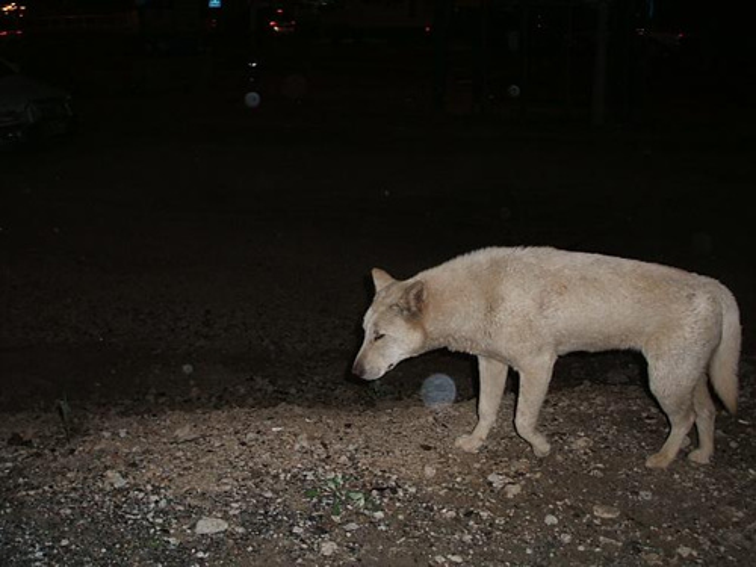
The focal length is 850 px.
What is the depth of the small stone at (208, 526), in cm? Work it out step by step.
Endpoints: (195, 526), (228, 526)
Actual size ≈ 18.9 cm
Size in the image = 228 - 195 = 33 px
Distance = focal length * actual size / size in the image = 850 * 18.9 / 33 = 486.8 cm
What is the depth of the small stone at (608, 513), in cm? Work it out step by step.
Endpoints: (592, 510), (619, 513)
Actual size ≈ 16.3 cm
Size in the image = sqrt((619 - 592)^2 + (513 - 510)^2) = 27 px
Distance = focal length * actual size / size in the image = 850 * 16.3 / 27 = 513.1 cm
